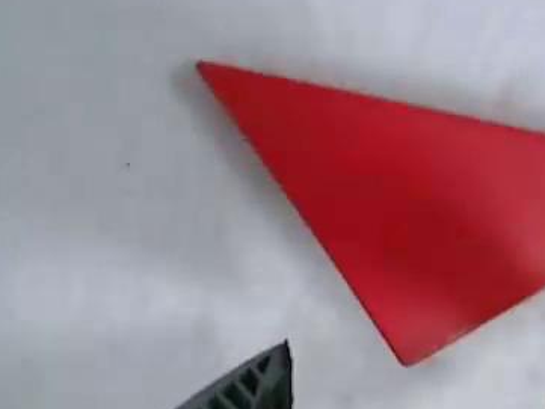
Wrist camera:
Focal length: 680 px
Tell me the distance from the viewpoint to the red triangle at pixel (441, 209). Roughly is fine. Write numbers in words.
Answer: Twelve centimetres
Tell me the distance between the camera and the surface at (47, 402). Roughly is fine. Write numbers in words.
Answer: Fifteen centimetres
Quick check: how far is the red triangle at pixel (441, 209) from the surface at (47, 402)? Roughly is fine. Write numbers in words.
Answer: Nine centimetres
